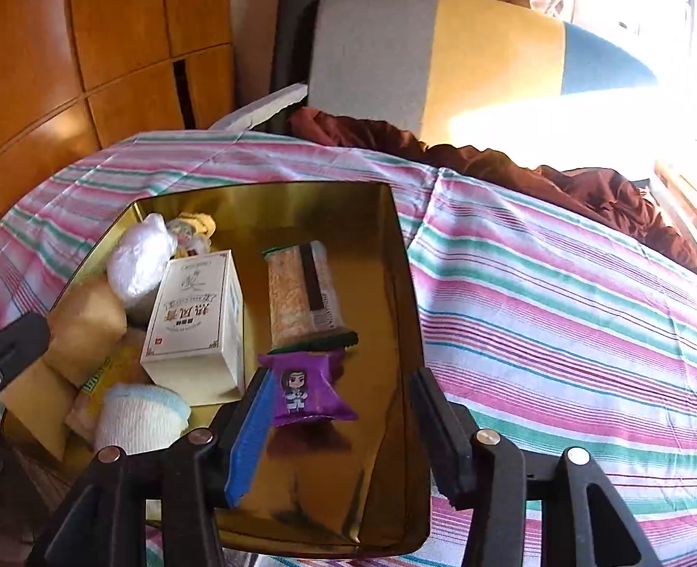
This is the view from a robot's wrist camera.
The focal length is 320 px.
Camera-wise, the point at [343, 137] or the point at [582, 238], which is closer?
the point at [582, 238]
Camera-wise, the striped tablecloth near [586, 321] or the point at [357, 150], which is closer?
the striped tablecloth near [586, 321]
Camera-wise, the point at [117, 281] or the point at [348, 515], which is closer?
the point at [348, 515]
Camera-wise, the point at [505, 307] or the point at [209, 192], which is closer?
the point at [505, 307]
